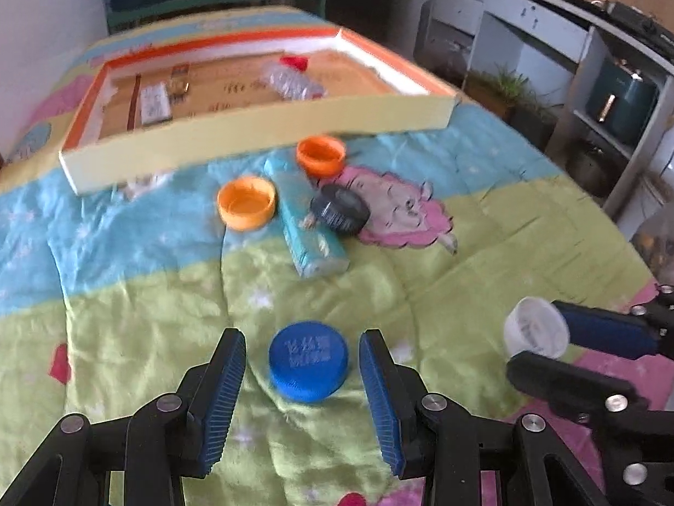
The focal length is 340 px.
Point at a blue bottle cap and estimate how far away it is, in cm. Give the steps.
Pixel: (306, 355)
Endpoints: (269, 361), (347, 361)
Span in the image = 347 - 269 = 78 px
True span ≈ 2.8 cm
Distance = focal length · true span / span in the image = 340 · 2.8 / 78 = 12.2 cm
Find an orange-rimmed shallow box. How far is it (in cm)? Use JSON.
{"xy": [212, 95], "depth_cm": 27.4}
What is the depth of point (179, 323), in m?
0.135
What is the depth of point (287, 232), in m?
0.164
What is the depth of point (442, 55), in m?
1.404
